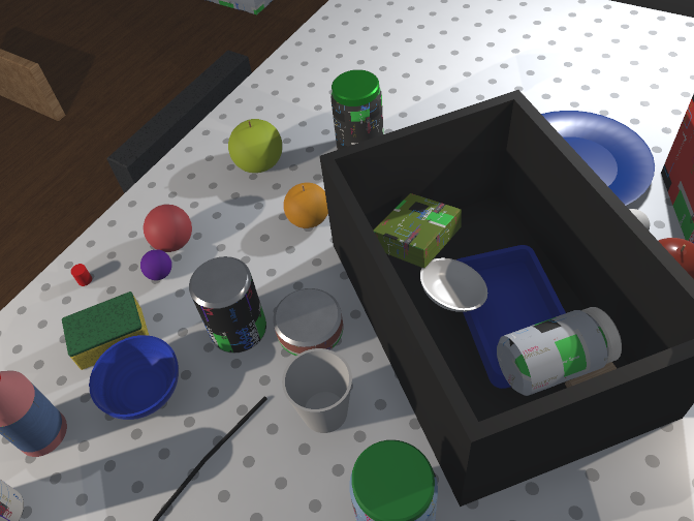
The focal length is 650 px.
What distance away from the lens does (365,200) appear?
842 millimetres

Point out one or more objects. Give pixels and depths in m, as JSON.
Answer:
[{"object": "box", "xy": [418, 230], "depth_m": 0.796}, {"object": "jar", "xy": [393, 484], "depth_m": 0.590}, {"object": "bowl", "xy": [134, 377], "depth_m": 0.800}, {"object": "bottle", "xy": [17, 409], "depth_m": 0.675}]

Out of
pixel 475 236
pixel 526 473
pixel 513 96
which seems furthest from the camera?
pixel 475 236

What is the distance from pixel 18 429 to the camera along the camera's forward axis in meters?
0.693

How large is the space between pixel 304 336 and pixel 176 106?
51.29 inches

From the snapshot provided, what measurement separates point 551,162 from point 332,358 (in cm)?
33.9

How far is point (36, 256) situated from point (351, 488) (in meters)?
1.860

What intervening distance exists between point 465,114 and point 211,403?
1.517 feet

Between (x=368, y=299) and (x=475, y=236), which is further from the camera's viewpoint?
(x=475, y=236)

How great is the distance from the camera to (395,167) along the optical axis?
818mm

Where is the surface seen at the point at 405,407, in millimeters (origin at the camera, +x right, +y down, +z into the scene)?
(66, 169, 755)

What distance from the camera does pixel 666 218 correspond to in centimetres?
89.2

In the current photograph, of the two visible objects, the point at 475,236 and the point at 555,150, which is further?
the point at 475,236

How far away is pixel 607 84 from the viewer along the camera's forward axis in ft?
3.495

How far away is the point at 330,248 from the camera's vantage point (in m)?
0.907

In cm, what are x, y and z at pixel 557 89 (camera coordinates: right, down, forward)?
(33.4, -27.3, 106.8)

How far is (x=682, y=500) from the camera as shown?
26.55 inches

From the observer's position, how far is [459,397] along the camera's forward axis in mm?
575
